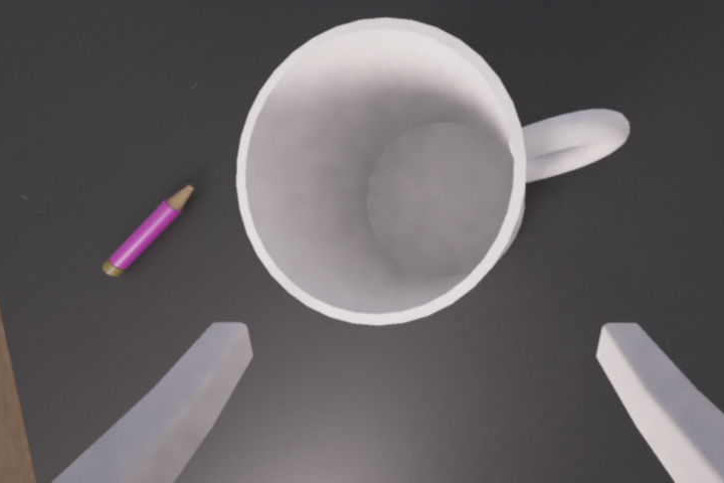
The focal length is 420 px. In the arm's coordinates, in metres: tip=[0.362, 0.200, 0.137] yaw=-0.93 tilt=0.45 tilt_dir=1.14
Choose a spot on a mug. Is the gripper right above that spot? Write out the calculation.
Mug: pixel (395, 169)
Spot straight below the gripper: (472, 288)
Offset right in the image ~ -0.041 m
Offset up in the image ~ 0.063 m
Image right, in the arm's axes = (cos(yaw), sin(yaw)) = (cos(-0.93), sin(-0.93)) = (0.598, -0.802)
Image up, in the arm's axes = (-sin(yaw), cos(yaw)) = (0.802, 0.598)
Move = offset right * image right + offset up * image up = -0.041 * (0.598, -0.802) + 0.063 * (0.802, 0.598) = (0.026, 0.071) m
New position = tip + move = (0.362, 0.200) + (0.026, 0.071) = (0.388, 0.271) m
Length of the move = sqrt(0.026**2 + 0.071**2) = 0.076 m
Lined up (within 0.02 m)? 0.076 >= 0.02, so no
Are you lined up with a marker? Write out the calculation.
Marker: pixel (148, 231)
Spot straight below the gripper: (472, 288)
Offset right in the image ~ -0.197 m
Offset up in the image ~ 0.030 m
Image right, in the arm's axes = (cos(yaw), sin(yaw)) = (cos(-0.93), sin(-0.93)) = (0.598, -0.802)
Image up, in the arm's axes = (-sin(yaw), cos(yaw)) = (0.802, 0.598)
Move = offset right * image right + offset up * image up = -0.197 * (0.598, -0.802) + 0.030 * (0.802, 0.598) = (-0.094, 0.176) m
New position = tip + move = (0.362, 0.200) + (-0.094, 0.176) = (0.268, 0.376) m
Length of the move = sqrt((-0.094)**2 + 0.176**2) = 0.200 m
Lined up (within 0.02 m)? 0.200 >= 0.02, so no
